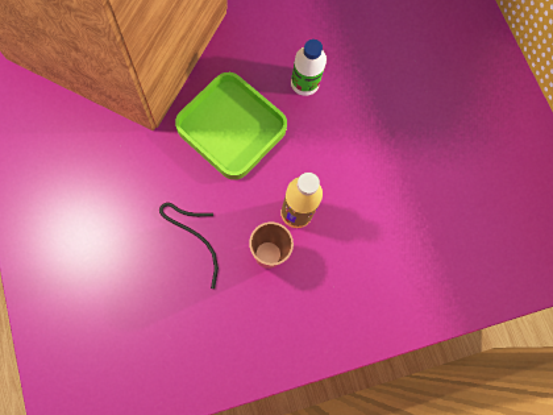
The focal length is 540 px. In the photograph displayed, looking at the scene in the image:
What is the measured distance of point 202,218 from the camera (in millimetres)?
919

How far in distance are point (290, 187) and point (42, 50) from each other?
0.454 meters

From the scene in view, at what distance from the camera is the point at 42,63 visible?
0.896 metres

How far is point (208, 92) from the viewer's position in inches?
38.03

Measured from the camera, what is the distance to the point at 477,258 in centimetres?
93.2

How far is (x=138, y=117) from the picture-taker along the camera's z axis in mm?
922

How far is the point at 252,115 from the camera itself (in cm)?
97.0

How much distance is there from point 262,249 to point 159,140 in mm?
268

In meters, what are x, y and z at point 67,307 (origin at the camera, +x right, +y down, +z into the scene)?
(-0.344, 0.165, 0.866)

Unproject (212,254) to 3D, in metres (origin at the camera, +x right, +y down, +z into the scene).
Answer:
(-0.107, 0.079, 0.898)

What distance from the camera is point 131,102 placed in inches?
34.02

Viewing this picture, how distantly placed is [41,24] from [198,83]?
31.3 centimetres

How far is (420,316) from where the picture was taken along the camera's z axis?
0.901 m

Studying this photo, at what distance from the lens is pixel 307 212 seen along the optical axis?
32.51 inches

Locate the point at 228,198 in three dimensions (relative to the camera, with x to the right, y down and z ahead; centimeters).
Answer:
(-8.4, -1.6, 93.1)
